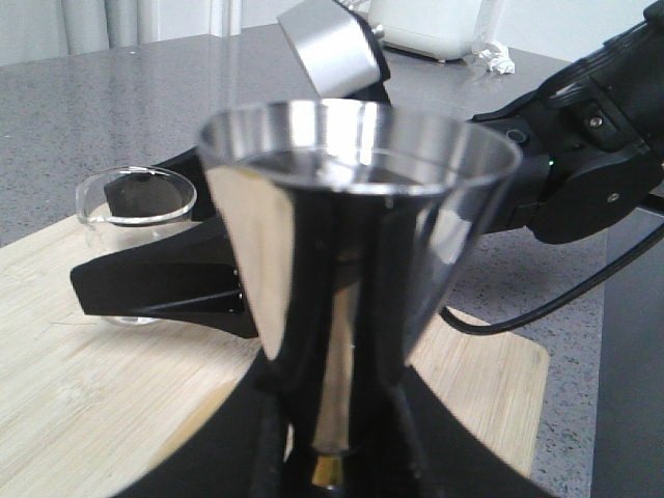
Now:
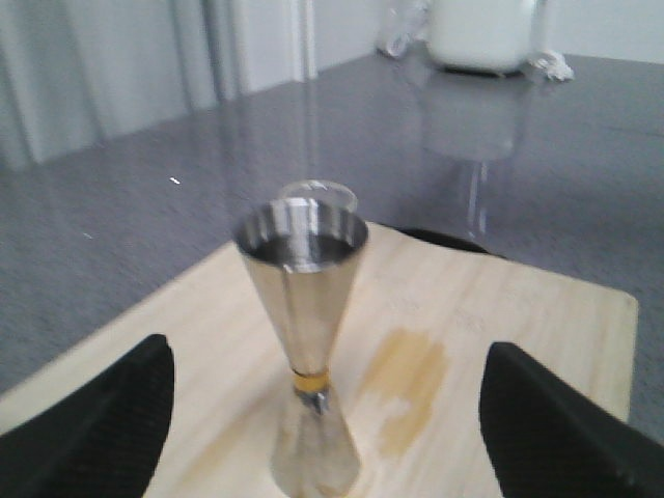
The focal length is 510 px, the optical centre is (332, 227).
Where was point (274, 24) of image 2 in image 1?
out of view
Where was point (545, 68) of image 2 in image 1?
[487, 60]
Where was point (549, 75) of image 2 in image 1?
[491, 67]
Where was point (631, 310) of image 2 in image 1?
[540, 366]
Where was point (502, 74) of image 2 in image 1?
[443, 59]
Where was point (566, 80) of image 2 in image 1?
[507, 74]
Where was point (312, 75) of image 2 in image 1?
[235, 31]
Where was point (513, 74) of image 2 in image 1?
[454, 61]
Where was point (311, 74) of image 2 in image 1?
[234, 30]
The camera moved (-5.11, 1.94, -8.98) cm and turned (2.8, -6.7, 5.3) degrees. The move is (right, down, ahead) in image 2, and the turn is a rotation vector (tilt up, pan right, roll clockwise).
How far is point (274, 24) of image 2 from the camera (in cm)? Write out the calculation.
Match in image 1: out of view, so can't triangulate
Depth by eye ≈ 88.0 cm
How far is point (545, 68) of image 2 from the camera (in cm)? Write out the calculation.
Match in image 1: (487, 60)
Lens distortion: small
Corrected for the turn = (487, 60) rotated by (-2.8, 6.7, -5.3) degrees = (536, 64)
Shift in x = 536 - 545 = -9 px, too small to triangulate
Depth by eye ≈ 98.8 cm
